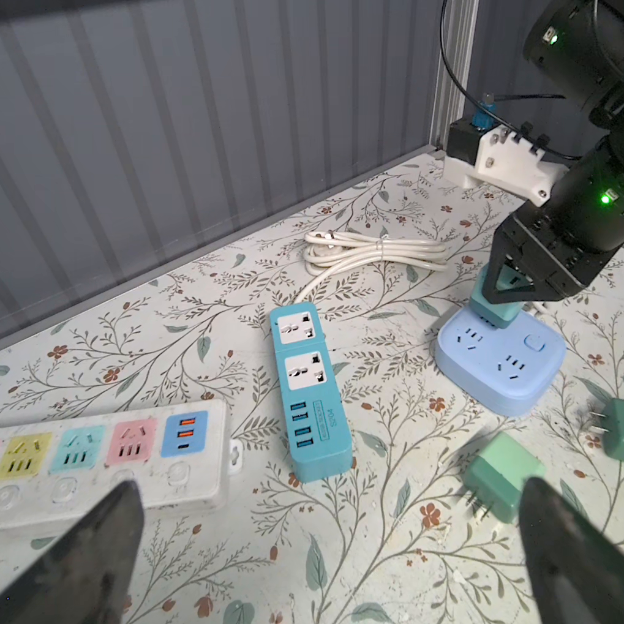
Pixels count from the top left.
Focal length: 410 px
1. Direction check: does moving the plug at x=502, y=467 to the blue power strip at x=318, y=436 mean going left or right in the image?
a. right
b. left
b. left
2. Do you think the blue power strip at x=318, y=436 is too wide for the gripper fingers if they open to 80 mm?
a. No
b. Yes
a. No
